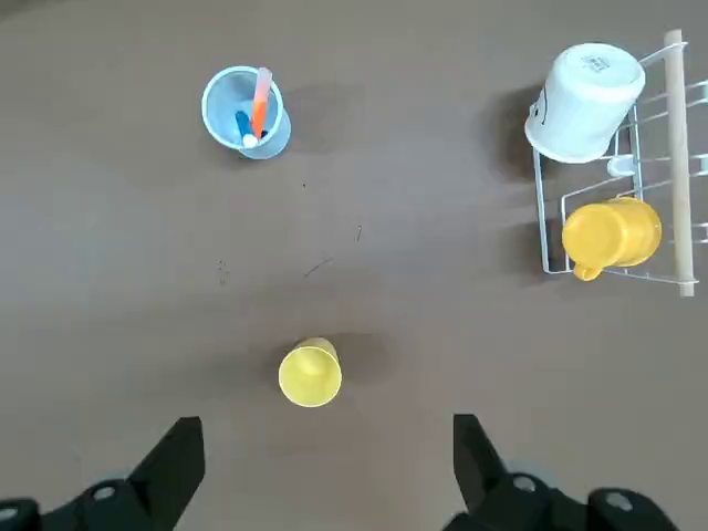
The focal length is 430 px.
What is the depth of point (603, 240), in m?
0.425
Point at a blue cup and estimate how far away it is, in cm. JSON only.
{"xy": [229, 91], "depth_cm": 49.6}
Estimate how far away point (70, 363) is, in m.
0.604
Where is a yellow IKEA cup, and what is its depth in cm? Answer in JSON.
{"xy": [611, 232], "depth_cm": 41.9}
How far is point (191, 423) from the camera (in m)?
0.135
